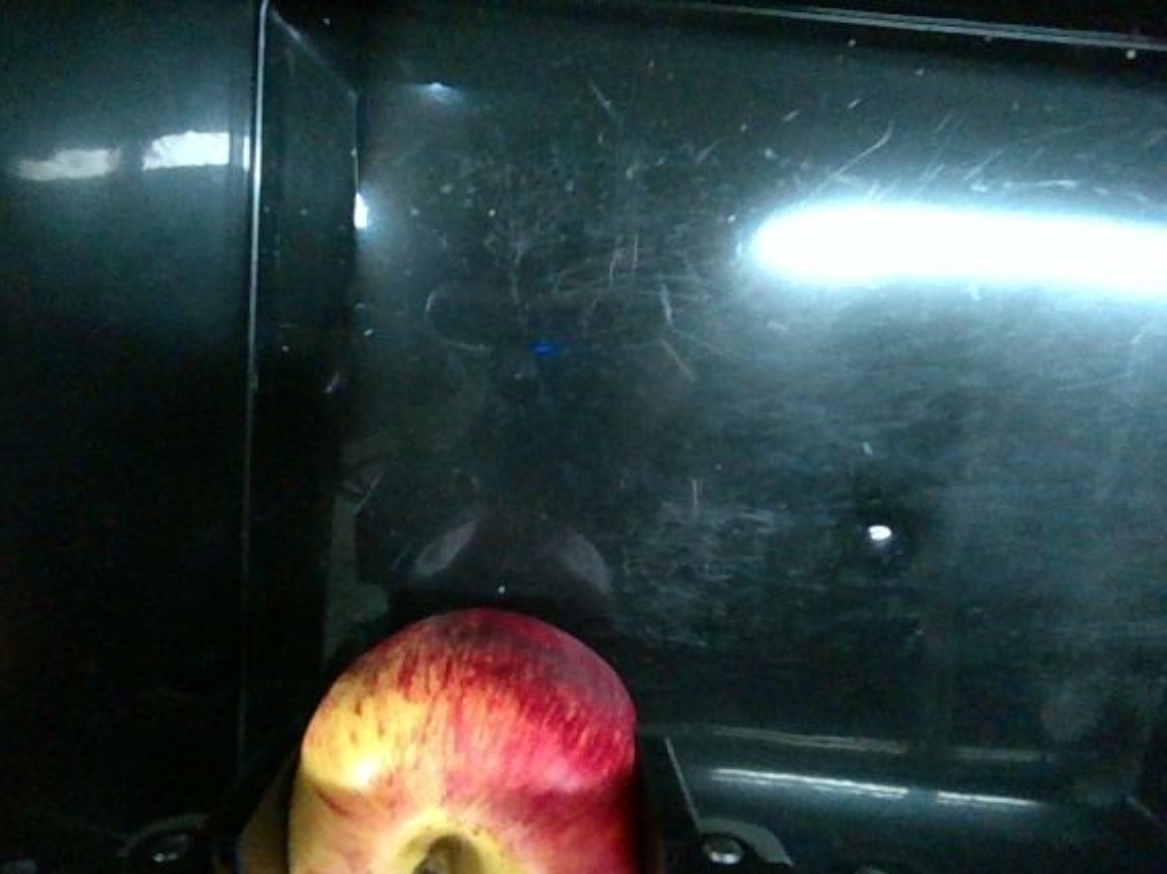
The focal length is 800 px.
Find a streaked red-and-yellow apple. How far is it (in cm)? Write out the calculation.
Location: (467, 789)
Opposite edges: (293, 795), (635, 795)
Apparent size = 635 - 293 = 342 px
True size ≈ 5.8 cm
Distance = focal length · true size / apparent size = 800 · 5.8 / 342 = 13.6 cm
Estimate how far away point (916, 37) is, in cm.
16.0
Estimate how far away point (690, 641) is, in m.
0.192
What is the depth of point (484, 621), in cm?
16.0
